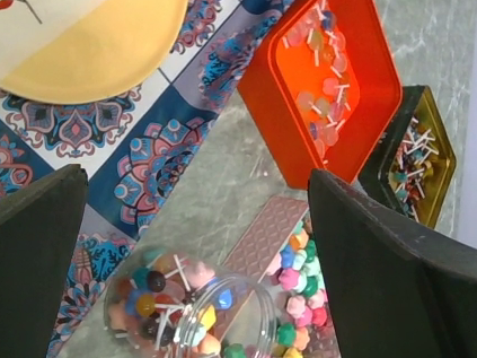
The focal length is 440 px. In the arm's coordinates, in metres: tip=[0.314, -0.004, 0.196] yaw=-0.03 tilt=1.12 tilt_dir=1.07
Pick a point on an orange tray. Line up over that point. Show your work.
Orange tray: pixel (264, 88)
Spot straight below the gripper: (13, 161)
Gap right in the picture ≈ 0.204 m
Gap up in the picture ≈ 0.063 m
Picture right, in the arm's axes = (cos(yaw), sin(yaw)) = (cos(-0.03), sin(-0.03)) = (1.000, -0.030)
Picture up, in the arm's axes = (-sin(yaw), cos(yaw)) = (0.030, 1.000)
Move = gap right * picture right + gap up * picture up = 0.204 * (1.000, -0.030) + 0.063 * (0.030, 1.000) = (0.206, 0.057) m
Target = tip + move = (0.314, -0.004) + (0.206, 0.057) = (0.520, 0.053) m
Length of the move = sqrt(0.206^2 + 0.057^2) = 0.214 m
Lined up before the move (within 0.02 m)? 0.214 >= 0.02, so no
